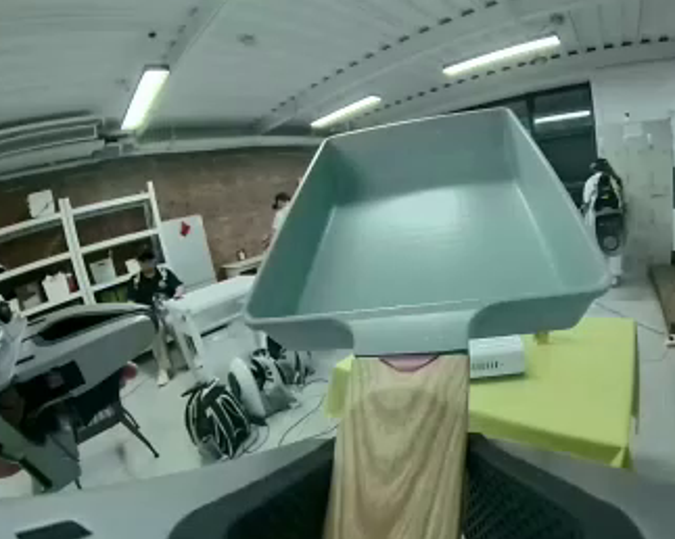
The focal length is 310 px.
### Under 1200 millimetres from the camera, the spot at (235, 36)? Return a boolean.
False

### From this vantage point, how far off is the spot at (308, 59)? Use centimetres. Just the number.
307.3

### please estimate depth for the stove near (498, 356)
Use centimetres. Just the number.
66.5

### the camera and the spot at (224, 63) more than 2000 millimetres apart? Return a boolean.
True

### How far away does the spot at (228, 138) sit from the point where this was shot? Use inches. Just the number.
173.7

